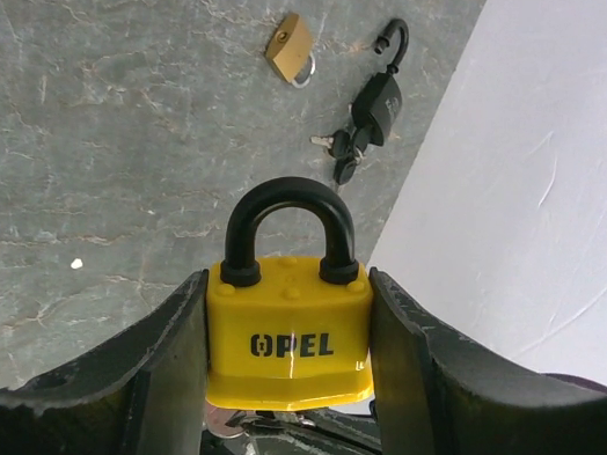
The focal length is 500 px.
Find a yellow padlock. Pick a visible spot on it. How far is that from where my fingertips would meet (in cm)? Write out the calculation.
Where the fingertips would meet: at (292, 285), depth ≈ 14.9 cm
Yellow padlock: at (289, 305), depth ≈ 12.8 cm
Forward = object depth - fingertip depth = 12.8 - 14.9 = -2.1 cm
Right of the fingertips ≈ 0.0 cm
Down from the fingertips ≈ 0.3 cm
Straight-line distance = sqrt(forward^2 + right^2 + down^2) = sqrt((-2.1)^2 + 0.0^2 + 0.3^2) = 2.1 cm
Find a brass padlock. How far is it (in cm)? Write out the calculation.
Position in the image: (289, 48)
Opposite edges: (280, 76), (308, 30)
Size in the image = sqrt((308 - 280)^2 + (76 - 30)^2) = 54 px
Real size ≈ 3.9 cm
Depth = focal length * real size / size in the image = 500 * 3.9 / 54 = 36.1 cm
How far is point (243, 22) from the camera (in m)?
0.316
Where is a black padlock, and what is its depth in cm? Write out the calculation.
Position in the image: (378, 104)
Opposite edges: (367, 132), (406, 27)
Size in the image = sqrt((406 - 367)^2 + (132 - 27)^2) = 112 px
Real size ≈ 11.1 cm
Depth = focal length * real size / size in the image = 500 * 11.1 / 112 = 49.6 cm
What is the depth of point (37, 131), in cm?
23.5
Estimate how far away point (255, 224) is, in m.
0.129
